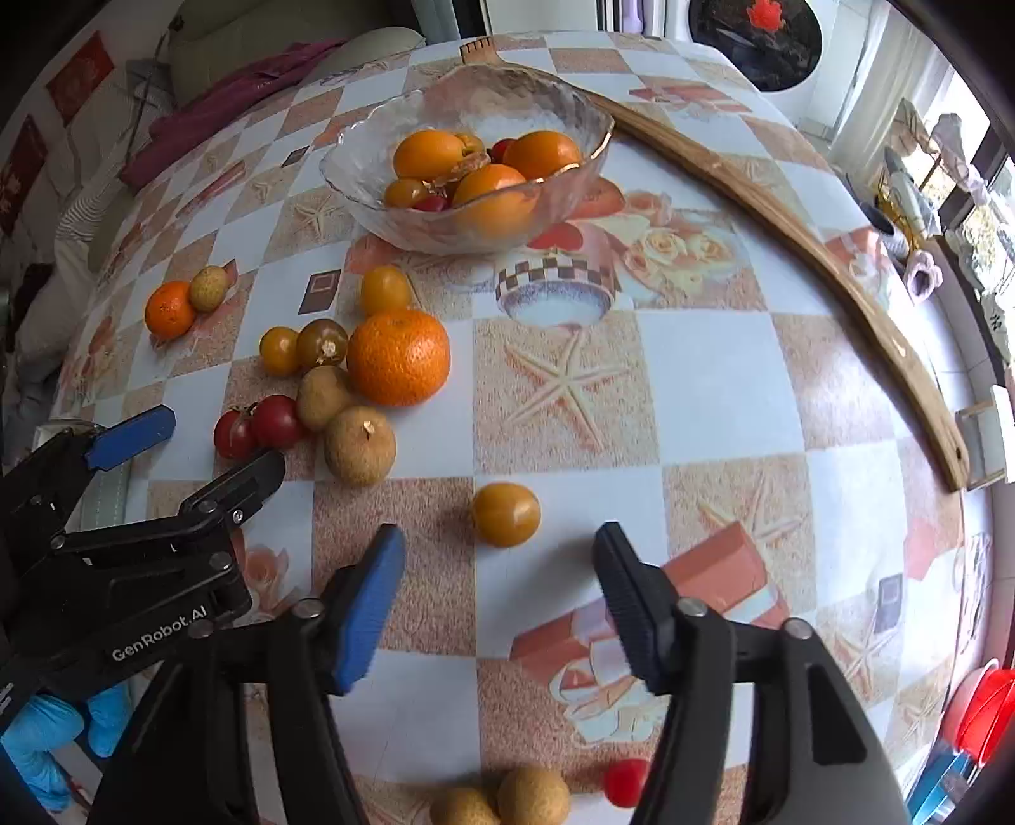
<question>Grasp planning: width of the yellow tomato? Give it in metres.</question>
<answer>0.021 m.</answer>
<question>In this picture, how far from the camera is the yellow tomato? Give it in metres.</question>
<answer>0.114 m.</answer>
